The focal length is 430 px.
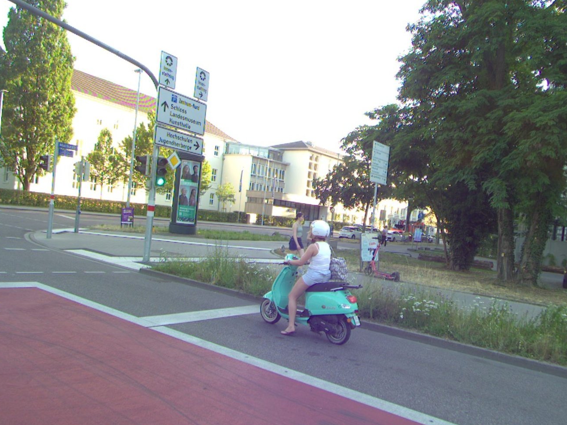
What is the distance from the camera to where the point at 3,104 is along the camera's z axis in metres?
38.8

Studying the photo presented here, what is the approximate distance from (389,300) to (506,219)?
10175 millimetres

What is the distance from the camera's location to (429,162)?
19.5m

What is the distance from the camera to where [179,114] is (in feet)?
42.6

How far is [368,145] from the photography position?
2192 centimetres

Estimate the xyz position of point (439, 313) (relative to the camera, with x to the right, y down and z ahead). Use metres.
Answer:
(2.81, 1.75, 7.54)

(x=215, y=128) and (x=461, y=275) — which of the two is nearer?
(x=461, y=275)

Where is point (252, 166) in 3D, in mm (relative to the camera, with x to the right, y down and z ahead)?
(-5270, -7563, 74372)

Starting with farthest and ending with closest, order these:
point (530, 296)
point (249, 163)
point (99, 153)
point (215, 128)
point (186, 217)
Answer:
point (215, 128) → point (249, 163) → point (99, 153) → point (186, 217) → point (530, 296)

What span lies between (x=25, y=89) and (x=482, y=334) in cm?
4161

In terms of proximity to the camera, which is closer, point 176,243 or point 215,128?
point 176,243

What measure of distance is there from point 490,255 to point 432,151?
20443 millimetres

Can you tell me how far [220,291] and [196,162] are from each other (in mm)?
16041

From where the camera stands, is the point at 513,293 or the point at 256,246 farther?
the point at 256,246

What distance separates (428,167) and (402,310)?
44.0ft

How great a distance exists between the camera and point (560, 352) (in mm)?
6035

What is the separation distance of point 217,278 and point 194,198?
1530cm

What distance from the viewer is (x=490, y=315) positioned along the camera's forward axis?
753 cm

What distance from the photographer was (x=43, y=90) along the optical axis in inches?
1520

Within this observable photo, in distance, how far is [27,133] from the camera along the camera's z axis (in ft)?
126

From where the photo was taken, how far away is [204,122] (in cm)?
1388

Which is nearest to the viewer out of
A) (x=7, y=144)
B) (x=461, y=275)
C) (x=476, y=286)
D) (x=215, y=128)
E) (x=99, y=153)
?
(x=476, y=286)

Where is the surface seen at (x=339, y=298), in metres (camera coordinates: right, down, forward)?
(0.78, 1.16, 5.95)
